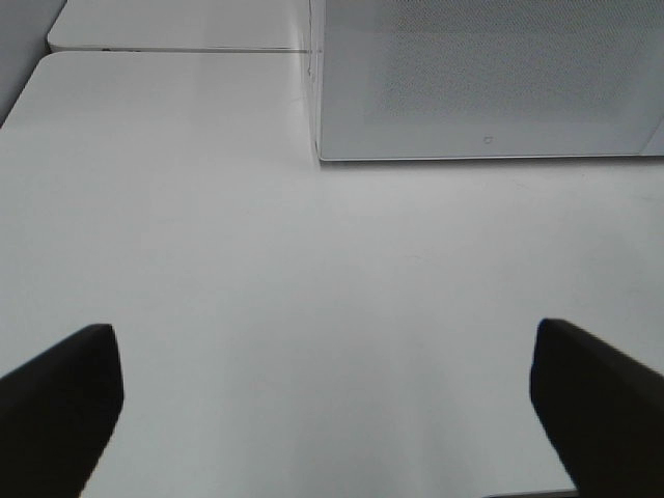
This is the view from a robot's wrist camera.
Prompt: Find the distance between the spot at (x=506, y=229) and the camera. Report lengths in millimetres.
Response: Close to 463 mm.

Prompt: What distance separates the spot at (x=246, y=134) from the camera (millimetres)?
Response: Around 556 mm.

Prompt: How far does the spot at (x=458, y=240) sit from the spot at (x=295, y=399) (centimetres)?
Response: Looks like 20.0 cm.

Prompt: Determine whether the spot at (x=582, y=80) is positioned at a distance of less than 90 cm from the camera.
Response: Yes.

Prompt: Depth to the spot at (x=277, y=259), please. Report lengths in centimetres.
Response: 44.2 cm.

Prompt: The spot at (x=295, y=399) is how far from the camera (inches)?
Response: 14.1 in, roughly.

